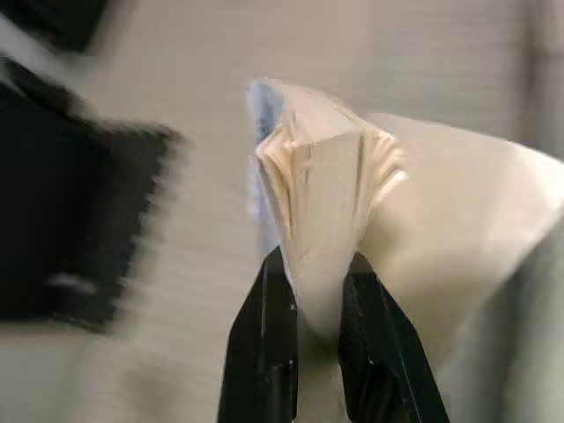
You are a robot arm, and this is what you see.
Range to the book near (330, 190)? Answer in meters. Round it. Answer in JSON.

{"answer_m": 0.07}

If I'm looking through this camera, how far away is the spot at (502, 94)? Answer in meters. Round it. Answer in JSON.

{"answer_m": 0.80}

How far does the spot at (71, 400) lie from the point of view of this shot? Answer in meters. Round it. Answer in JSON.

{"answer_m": 0.79}

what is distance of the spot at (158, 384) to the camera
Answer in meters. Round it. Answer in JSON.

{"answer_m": 0.77}

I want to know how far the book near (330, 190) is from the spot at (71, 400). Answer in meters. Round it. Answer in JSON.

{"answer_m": 0.97}

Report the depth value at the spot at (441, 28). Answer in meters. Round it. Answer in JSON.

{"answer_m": 0.89}

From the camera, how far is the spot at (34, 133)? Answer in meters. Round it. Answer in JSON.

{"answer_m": 0.84}

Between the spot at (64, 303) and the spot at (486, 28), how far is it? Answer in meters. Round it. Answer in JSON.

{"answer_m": 1.22}

